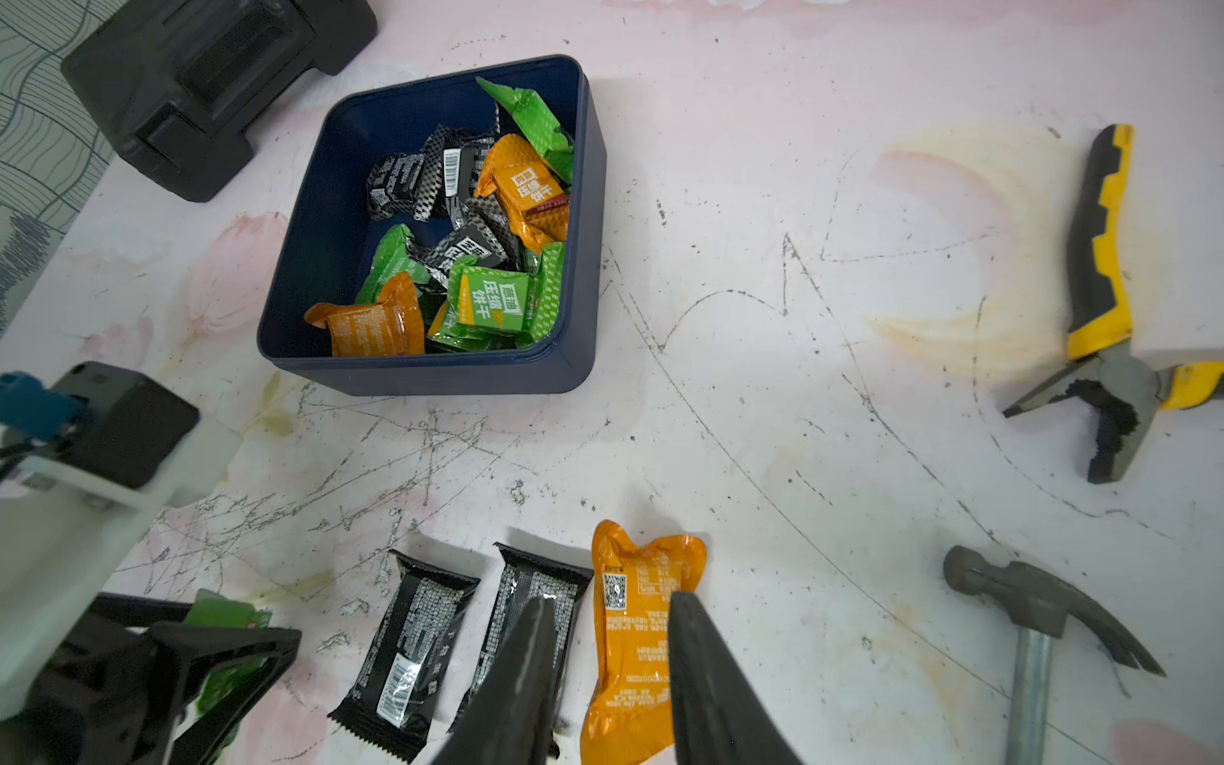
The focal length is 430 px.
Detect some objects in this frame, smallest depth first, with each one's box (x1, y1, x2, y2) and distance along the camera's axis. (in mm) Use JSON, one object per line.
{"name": "hammer", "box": [943, 546, 1165, 765], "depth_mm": 169}
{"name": "orange snack packet", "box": [581, 520, 706, 765], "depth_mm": 180}
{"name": "black snack packet", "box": [328, 550, 479, 762], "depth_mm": 207}
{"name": "black snack packet", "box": [450, 543, 594, 731], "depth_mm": 215}
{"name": "orange snack packet", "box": [476, 134, 569, 254], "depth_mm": 241}
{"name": "black snack packet", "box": [463, 196, 524, 271], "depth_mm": 258}
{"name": "orange snack packet", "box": [304, 272, 425, 357], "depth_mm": 259}
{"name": "black snack packet", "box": [422, 216, 507, 291], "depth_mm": 261}
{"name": "black snack packet", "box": [443, 145, 479, 228], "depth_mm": 273}
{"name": "dark blue box", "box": [257, 55, 606, 396], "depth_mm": 290}
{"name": "black snack packet", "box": [412, 125, 460, 221], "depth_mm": 292}
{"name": "black snack packet", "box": [366, 154, 424, 221], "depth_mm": 307}
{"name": "black plastic case", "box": [62, 0, 377, 201], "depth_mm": 338}

